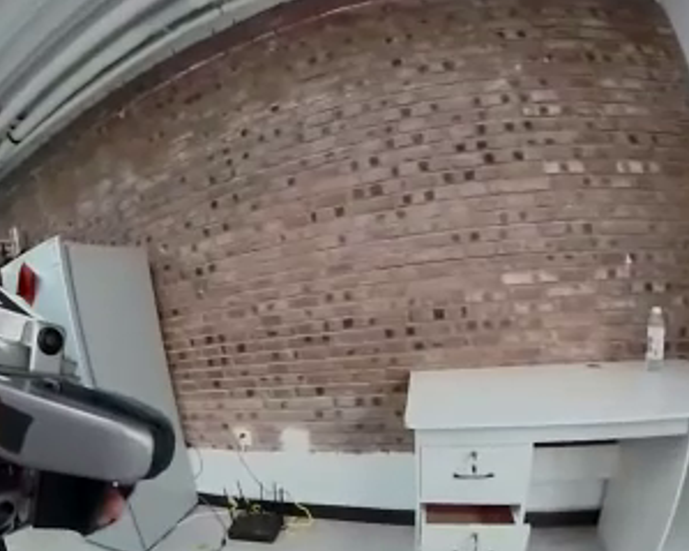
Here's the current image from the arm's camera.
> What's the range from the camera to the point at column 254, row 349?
Roughly 1.61 m
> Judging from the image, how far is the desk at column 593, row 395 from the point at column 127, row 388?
Roughly 1.81 m
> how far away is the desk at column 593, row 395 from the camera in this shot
Roughly 0.96 m
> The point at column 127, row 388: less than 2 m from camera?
Yes
